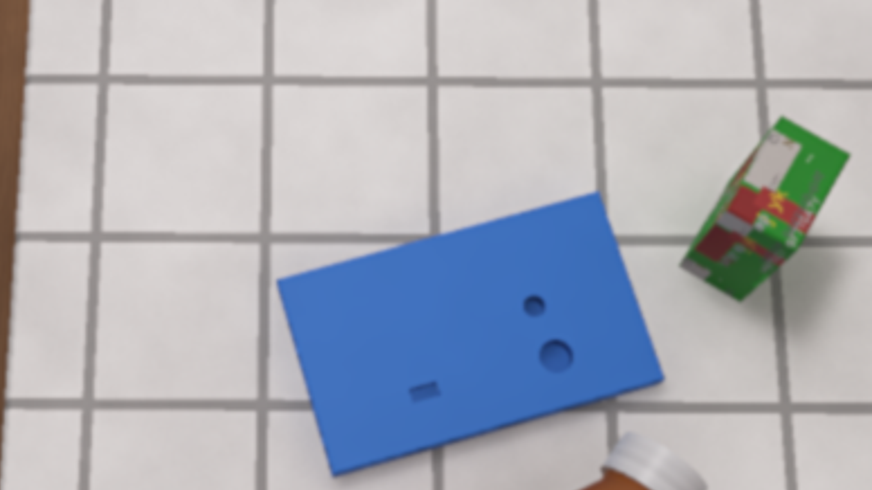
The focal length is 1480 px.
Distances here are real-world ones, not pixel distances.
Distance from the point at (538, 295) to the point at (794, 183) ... 0.090 m
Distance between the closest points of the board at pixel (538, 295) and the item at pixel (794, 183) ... 0.019 m
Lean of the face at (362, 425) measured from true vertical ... 90 deg
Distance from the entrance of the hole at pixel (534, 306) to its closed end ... 0.006 m
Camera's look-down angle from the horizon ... 73 deg
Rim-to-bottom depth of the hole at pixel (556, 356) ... 0.007 m
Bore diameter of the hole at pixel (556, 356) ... 0.011 m
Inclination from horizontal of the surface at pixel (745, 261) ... 90 deg
